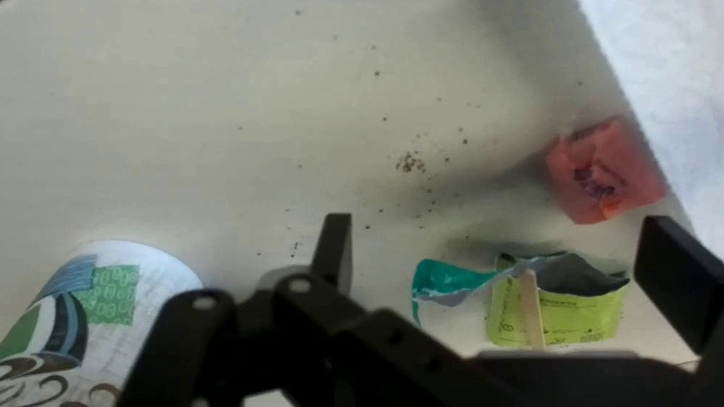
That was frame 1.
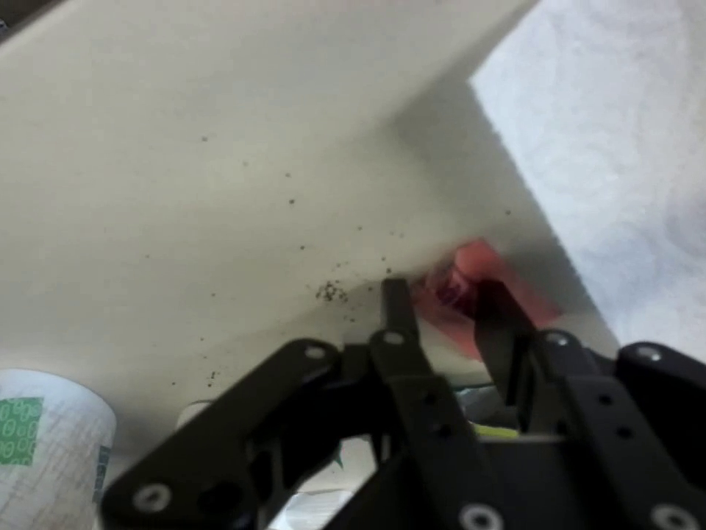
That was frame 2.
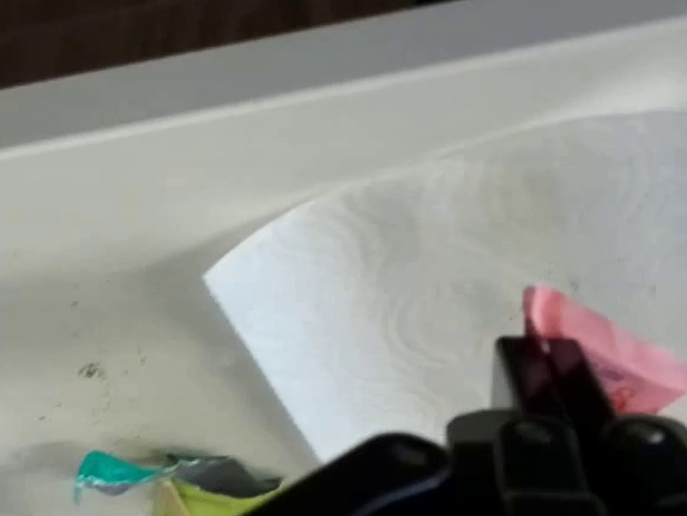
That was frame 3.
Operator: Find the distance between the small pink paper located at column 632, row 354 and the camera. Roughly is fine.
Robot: About 7 in
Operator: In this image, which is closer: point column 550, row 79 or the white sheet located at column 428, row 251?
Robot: Point column 550, row 79
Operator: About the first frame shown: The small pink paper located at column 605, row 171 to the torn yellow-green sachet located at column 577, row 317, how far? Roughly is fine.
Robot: About 3 in
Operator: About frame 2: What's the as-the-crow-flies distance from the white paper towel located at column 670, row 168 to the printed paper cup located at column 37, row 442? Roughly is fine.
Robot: About 8 in
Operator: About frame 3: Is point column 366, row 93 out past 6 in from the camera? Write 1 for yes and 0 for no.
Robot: 1
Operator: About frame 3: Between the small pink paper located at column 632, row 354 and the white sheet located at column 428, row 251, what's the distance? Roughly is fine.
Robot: About 6 in
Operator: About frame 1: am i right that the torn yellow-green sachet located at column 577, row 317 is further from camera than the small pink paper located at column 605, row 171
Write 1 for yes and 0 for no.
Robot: 1
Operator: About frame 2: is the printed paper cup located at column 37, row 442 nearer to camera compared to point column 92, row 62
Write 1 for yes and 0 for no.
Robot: 0
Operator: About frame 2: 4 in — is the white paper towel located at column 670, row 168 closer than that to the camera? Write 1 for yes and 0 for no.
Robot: 0
